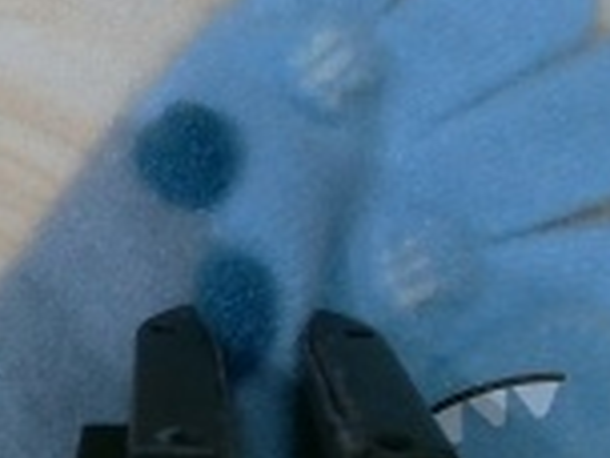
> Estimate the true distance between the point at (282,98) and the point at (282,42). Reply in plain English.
From the point at (282,98) to the point at (282,42) it is 0.007 meters.
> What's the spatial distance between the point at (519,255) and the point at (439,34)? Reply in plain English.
Straight-line distance, the point at (519,255) to the point at (439,34): 0.027 meters.
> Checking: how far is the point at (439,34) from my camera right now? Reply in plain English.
From where the picture was taken, the point at (439,34) is about 0.105 meters away.
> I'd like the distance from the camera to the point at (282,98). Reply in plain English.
Seen from the camera, the point at (282,98) lies at a depth of 0.099 meters.
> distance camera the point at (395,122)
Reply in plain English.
The estimated depth of the point at (395,122) from the camera is 0.102 meters.
